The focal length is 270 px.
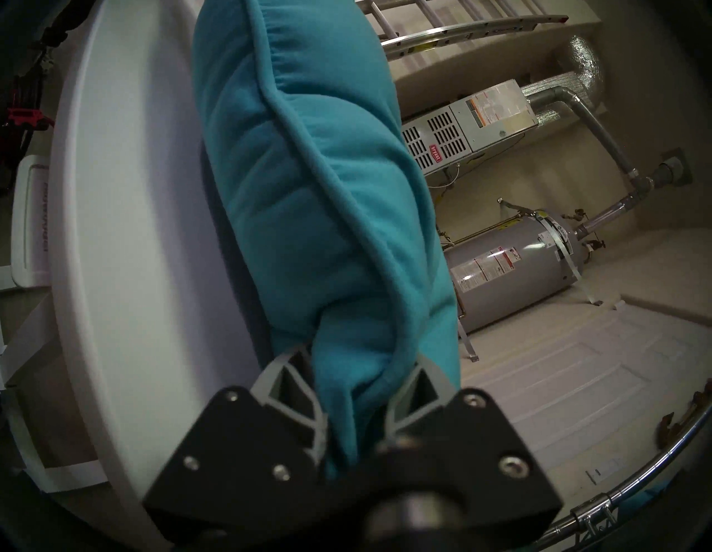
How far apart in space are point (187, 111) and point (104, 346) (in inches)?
6.13

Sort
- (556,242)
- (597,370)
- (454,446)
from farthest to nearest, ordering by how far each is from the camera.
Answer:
1. (556,242)
2. (597,370)
3. (454,446)

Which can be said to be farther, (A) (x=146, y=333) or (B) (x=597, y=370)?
(B) (x=597, y=370)

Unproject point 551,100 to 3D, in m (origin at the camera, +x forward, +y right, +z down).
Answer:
(1.565, 1.364, -1.158)

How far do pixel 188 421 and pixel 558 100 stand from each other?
2.438 meters

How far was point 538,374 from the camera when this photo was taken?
1.222 m

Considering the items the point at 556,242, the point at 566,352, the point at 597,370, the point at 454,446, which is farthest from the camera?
the point at 556,242

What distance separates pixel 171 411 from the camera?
81 millimetres

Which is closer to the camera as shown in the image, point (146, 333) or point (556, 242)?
point (146, 333)

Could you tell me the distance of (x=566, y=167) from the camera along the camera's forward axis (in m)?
2.141

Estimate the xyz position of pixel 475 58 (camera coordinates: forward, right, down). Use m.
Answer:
(1.608, 0.837, -1.438)

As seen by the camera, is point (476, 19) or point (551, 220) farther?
point (551, 220)

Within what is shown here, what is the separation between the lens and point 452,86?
1912mm

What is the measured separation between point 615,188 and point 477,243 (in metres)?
1.677

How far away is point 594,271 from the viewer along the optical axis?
6.050ft

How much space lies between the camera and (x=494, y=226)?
1.951 meters

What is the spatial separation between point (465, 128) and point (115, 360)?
1.911 m

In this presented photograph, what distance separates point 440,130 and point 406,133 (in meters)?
0.213

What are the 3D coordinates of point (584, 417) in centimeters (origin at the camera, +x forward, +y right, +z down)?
(82.0, 86.2, 55.2)

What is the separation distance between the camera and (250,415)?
0.221ft

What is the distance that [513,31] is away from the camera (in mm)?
1403

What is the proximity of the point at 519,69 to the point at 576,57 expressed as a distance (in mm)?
493

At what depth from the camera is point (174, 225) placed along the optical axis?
0.116 metres
